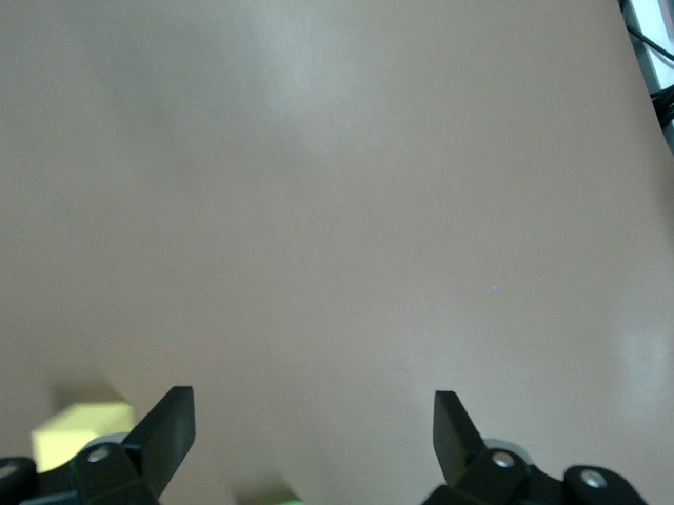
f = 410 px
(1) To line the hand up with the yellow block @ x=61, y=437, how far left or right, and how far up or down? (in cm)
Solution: 25.7 cm to the left, then 12.9 cm down
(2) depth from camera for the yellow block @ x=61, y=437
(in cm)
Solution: 38.7 cm
